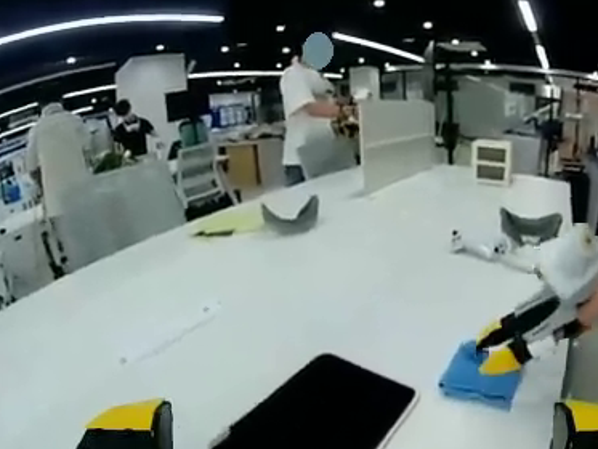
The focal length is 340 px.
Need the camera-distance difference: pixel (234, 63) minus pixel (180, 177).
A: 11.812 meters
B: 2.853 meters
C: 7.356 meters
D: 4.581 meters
B
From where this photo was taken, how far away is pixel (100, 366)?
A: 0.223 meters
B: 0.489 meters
B
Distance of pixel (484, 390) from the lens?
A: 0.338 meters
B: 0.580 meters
A
